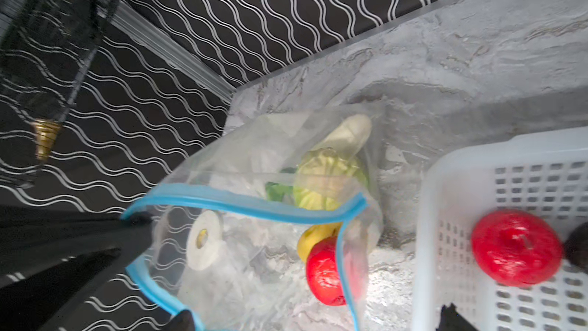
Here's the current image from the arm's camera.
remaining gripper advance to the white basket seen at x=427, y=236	9.0 cm
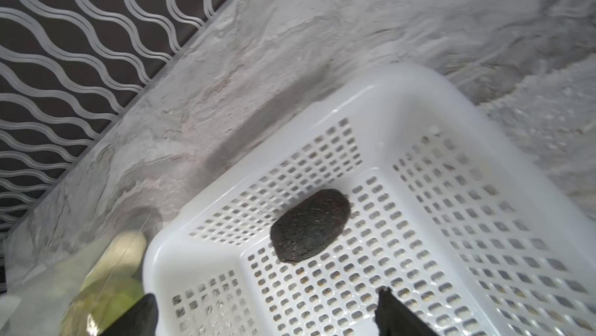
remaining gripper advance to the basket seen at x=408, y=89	8.1 cm
